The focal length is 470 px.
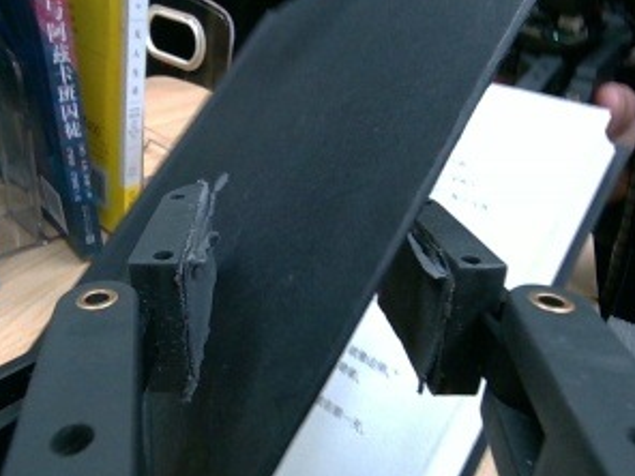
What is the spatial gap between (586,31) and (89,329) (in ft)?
0.905

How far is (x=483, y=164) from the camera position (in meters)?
0.207

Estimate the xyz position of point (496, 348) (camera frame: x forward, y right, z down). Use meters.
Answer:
(0.074, 0.027, 0.017)

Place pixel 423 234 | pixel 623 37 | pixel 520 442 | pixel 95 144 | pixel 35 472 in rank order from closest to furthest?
pixel 35 472, pixel 520 442, pixel 423 234, pixel 623 37, pixel 95 144

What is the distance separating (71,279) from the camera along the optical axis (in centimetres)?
27.0

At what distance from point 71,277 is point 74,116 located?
0.099 meters

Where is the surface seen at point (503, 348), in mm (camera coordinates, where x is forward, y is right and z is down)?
(73, 27, 17)

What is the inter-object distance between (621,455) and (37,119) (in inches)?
11.15

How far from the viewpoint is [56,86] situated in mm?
221

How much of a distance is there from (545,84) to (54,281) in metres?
0.287

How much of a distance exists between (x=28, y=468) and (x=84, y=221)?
0.256 metres

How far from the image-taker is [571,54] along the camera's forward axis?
0.808 feet

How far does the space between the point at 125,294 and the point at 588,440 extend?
6.1 cm

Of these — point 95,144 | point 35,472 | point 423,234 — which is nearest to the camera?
point 35,472

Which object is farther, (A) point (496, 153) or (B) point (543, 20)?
(B) point (543, 20)

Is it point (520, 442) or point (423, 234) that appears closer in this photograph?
point (520, 442)

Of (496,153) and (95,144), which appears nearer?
(496,153)

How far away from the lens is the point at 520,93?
22.1 centimetres

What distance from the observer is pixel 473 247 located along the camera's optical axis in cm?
8.1

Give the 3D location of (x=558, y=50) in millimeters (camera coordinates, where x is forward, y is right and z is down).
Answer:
(246, 120, -94)

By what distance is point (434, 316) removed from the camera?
8.0cm

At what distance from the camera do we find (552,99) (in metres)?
0.215

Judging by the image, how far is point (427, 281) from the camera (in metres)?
0.081
